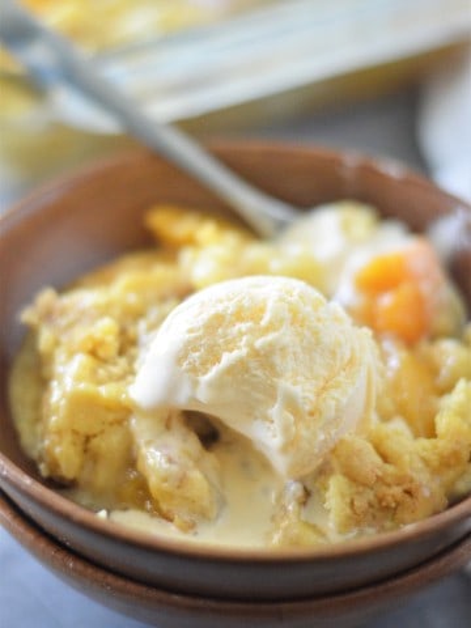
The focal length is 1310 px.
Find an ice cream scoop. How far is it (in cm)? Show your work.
Position in the image: (264, 368)
Endpoints: (152, 342), (374, 394)
Span in pixels = √((374 − 152)² + (394 − 342)²) = 228 px
Physical span ≈ 5.3 cm
Depth = focal length × physical span ÷ span in pixels = 1310 × 5.3 ÷ 228 = 30.5 cm
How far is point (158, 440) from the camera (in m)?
0.306
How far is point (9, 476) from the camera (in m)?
0.289
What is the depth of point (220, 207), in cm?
39.9
